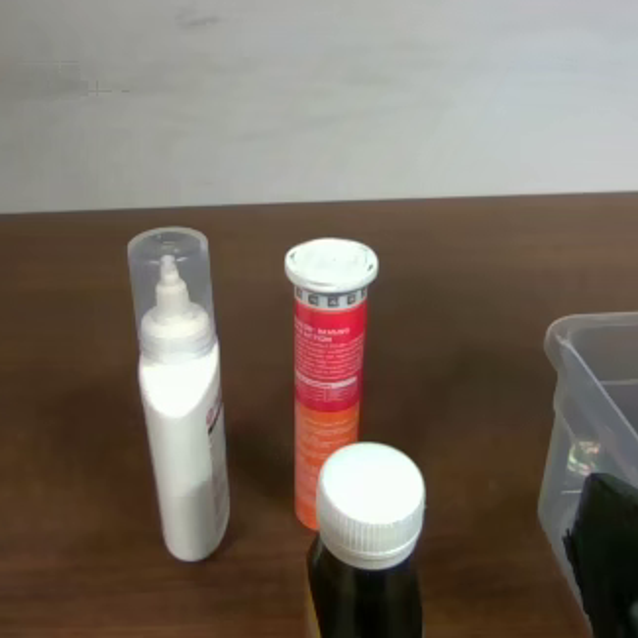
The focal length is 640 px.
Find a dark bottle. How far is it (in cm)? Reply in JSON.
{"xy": [372, 489], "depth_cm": 17.5}
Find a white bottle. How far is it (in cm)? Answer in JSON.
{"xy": [179, 364], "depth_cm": 24.3}
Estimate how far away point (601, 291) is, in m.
0.473
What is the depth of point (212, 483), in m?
0.264
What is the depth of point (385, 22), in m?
0.548
